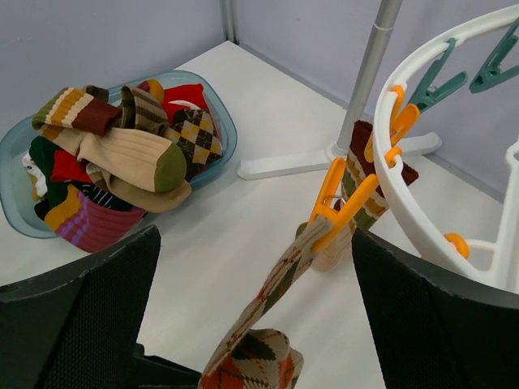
- Given the gripper's current pointing direction, how far ahead of the fingertips is the argyle sock seen at (x=73, y=109)? Round it.
- I'd say 11 inches.
- How much lateral travel brings the tool tip in line with the argyle sock seen at (x=73, y=109)? Round it.
- Close to 10 inches to the left.
